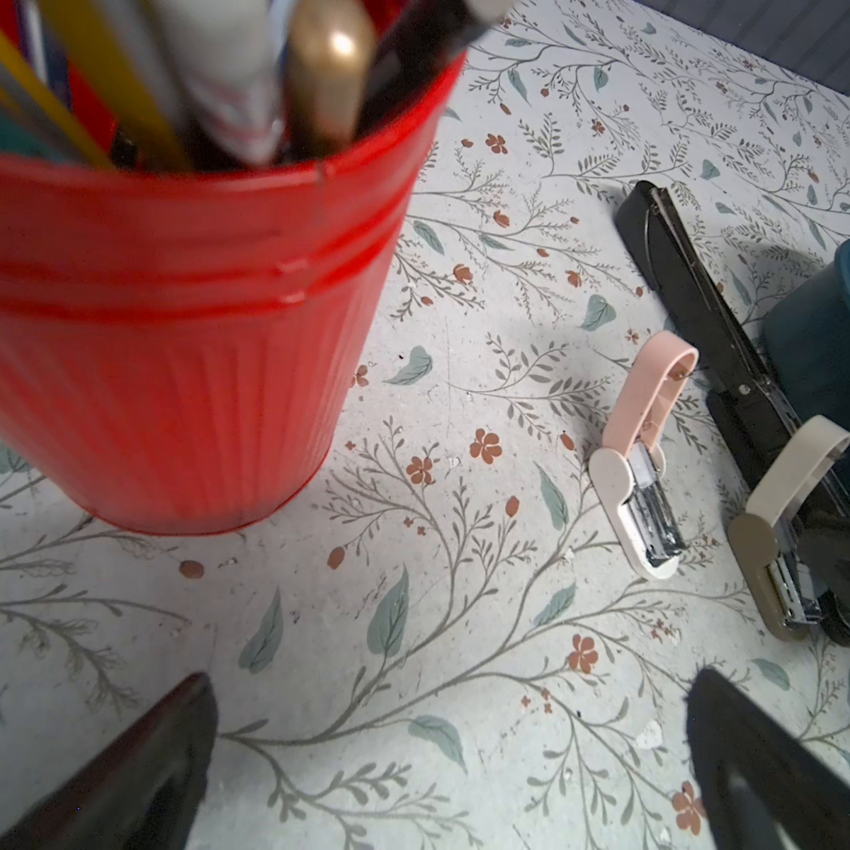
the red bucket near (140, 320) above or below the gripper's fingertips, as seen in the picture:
Above.
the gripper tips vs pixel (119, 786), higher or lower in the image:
Higher.
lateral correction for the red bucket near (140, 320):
37 mm to the left.
